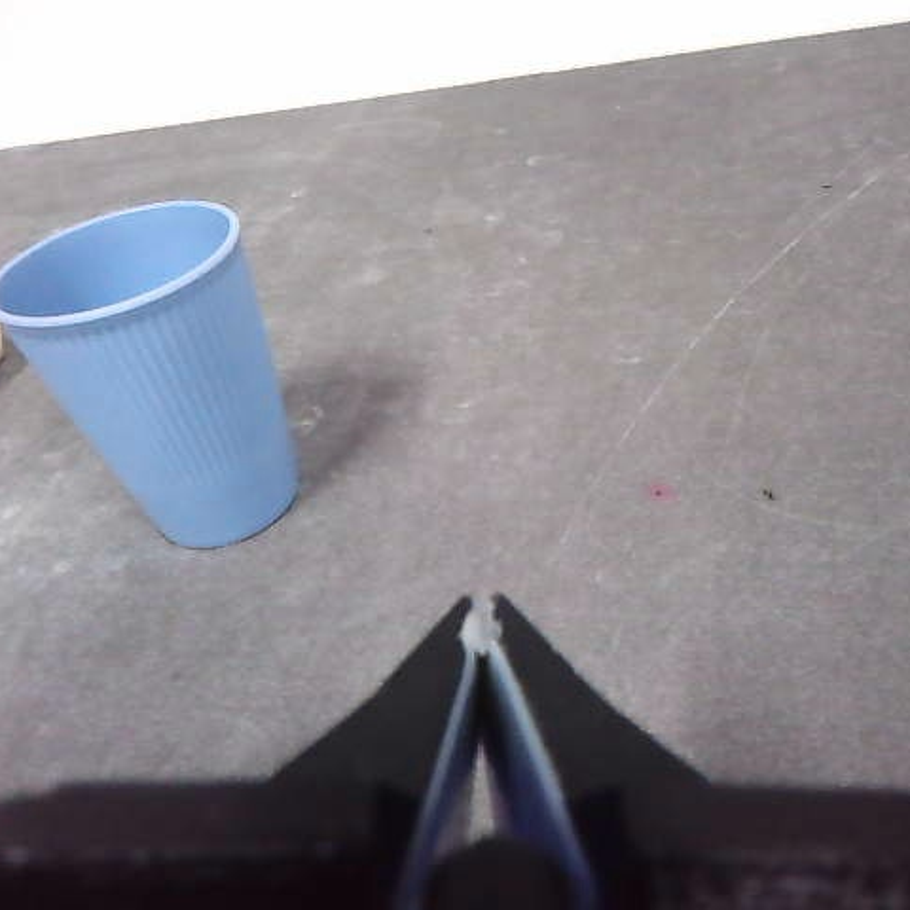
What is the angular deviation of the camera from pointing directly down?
52 degrees
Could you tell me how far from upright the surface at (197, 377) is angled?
6 degrees
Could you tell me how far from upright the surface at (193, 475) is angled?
8 degrees
